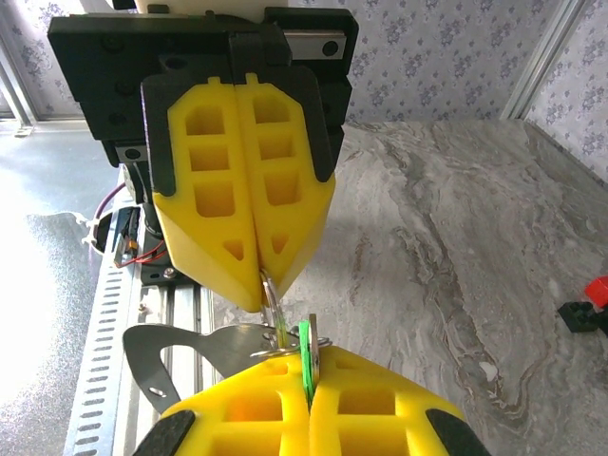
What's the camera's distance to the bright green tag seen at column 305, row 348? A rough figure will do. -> 78 millimeters.
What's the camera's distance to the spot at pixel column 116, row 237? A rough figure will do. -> 491 millimeters.
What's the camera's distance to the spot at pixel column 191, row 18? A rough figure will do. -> 119 millimeters.
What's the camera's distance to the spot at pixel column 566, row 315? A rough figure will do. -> 457 millimeters.
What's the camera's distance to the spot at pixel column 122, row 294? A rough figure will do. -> 430 millimeters.
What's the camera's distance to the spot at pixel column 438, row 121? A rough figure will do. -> 793 millimeters.
